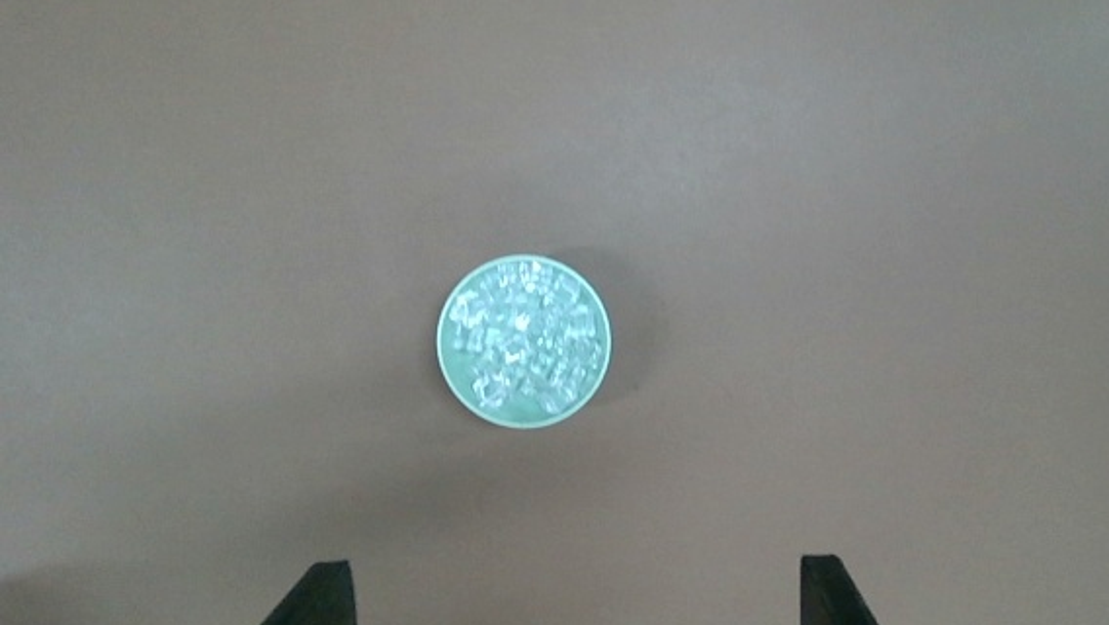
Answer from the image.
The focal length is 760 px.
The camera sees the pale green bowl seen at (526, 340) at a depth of 0.61m.
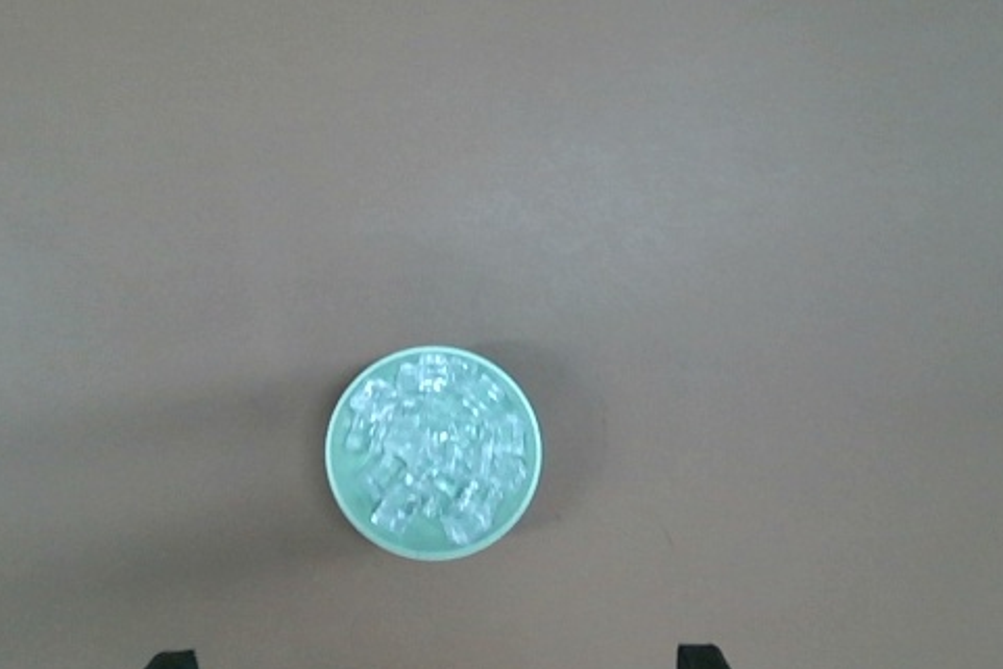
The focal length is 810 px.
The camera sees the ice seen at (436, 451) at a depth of 0.53m.
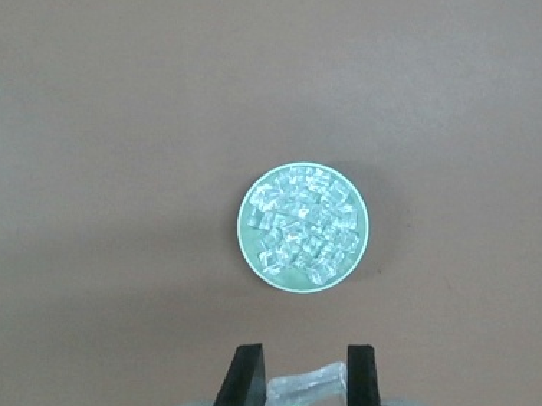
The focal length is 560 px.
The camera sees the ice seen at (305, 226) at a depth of 0.59m.
